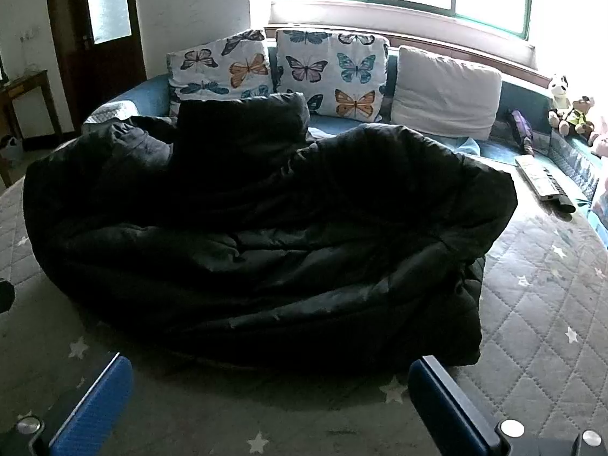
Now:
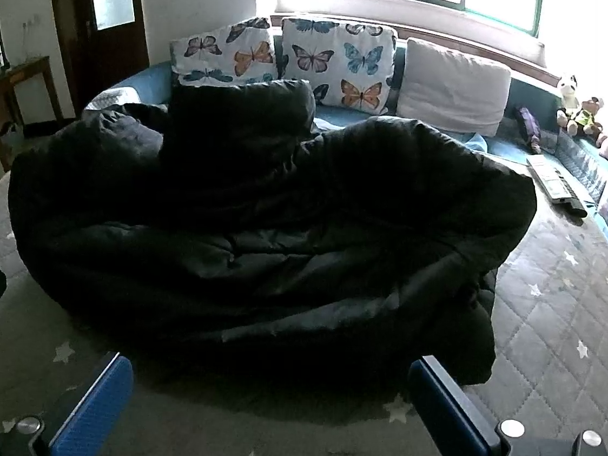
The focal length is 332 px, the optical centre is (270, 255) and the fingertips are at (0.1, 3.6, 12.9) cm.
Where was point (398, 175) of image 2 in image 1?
[388, 177]
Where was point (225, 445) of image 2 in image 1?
[233, 429]
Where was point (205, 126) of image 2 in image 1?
[208, 138]
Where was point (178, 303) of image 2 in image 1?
[187, 297]
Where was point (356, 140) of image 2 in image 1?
[349, 146]
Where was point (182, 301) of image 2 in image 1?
[190, 295]
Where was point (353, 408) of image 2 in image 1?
[352, 390]
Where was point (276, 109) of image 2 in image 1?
[274, 119]
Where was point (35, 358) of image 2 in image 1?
[46, 356]
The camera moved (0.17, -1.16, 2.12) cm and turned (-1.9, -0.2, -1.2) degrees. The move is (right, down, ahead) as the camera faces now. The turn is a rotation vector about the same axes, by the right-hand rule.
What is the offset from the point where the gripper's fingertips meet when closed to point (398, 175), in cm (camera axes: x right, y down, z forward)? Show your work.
In image 1: (388, 177)
Lens distortion: small
Corrected for the turn = (388, 177) rotated by (1.9, 0.2, 1.2) degrees = (392, 168)
Disparity in y = 168 - 175 = -7 px, too small to triangulate
Depth ≈ 22.3 cm
Right of the camera ≈ 9.3 cm
Down from the camera ≈ -5.9 cm
Offset = (right, down, depth) - fingertips = (9.3, -5.9, 22.3) - (0.1, 3.6, 12.9) = (9.2, -9.5, 9.4) cm
Between the fingers? no
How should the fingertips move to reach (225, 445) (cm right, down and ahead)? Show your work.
In image 1: (233, 429)
Lens distortion: too large to triangulate
Depth ≈ 19.1 cm
Right of the camera ≈ -2.9 cm
Down from the camera ≈ 12.4 cm
Offset = (right, down, depth) - fingertips = (-2.9, 12.4, 19.1) - (0.1, 3.6, 12.9) = (-3.0, 8.8, 6.2) cm
Between the fingers? no
